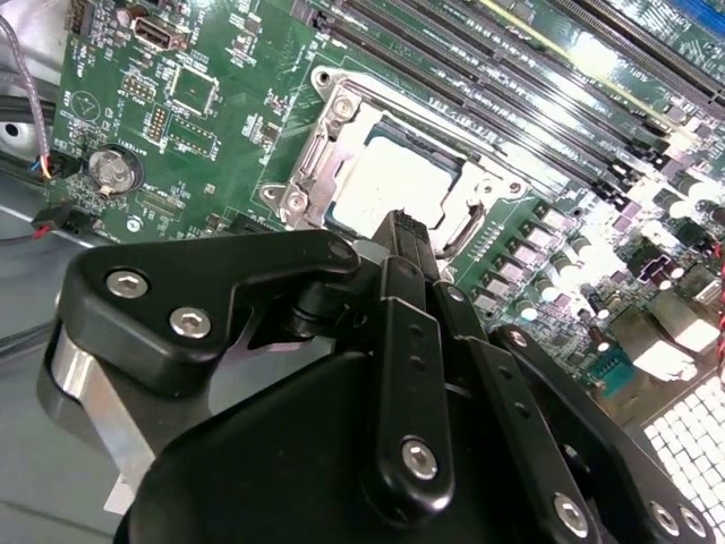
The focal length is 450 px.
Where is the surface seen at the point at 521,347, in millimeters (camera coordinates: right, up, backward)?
(42, -20, -117)

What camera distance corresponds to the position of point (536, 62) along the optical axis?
0.169 m

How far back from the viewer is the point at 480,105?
178mm

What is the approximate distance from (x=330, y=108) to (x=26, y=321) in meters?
0.145

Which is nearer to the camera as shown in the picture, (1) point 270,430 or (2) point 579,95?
(1) point 270,430

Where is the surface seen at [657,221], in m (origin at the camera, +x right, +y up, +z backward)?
(0.135, 0.022, -0.202)

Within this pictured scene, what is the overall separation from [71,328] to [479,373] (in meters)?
0.075

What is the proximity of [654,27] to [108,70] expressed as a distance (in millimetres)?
211

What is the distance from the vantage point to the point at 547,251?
0.693 feet

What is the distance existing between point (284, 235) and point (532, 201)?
133 mm

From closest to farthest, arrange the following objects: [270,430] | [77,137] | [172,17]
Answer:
[270,430] < [172,17] < [77,137]

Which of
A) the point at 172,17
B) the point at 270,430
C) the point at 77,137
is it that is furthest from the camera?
the point at 77,137

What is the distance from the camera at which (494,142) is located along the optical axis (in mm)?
186

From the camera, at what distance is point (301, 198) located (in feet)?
0.647

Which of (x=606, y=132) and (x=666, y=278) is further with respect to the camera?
(x=666, y=278)

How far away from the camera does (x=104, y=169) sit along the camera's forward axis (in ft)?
0.643

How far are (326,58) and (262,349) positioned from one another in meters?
0.122

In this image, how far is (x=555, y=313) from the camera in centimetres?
23.0

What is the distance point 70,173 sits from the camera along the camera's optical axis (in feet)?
0.654

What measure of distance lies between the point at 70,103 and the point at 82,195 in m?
0.042

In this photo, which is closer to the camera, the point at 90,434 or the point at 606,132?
the point at 90,434

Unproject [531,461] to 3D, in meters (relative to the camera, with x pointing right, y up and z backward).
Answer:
(0.028, -0.031, -0.072)

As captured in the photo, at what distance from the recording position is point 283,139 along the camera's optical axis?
0.191 metres
